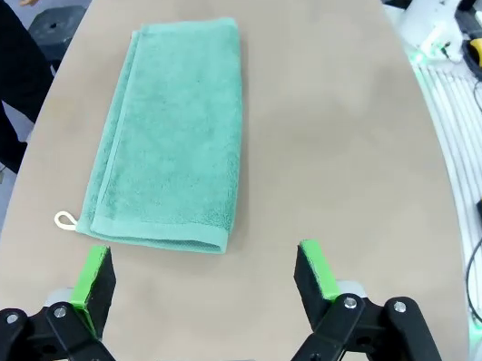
> how wide is the green towel located at (162,190), more than 80mm?
yes
> Tell me the distance between the camera and the green towel located at (162,190). Measure in mm.
372mm
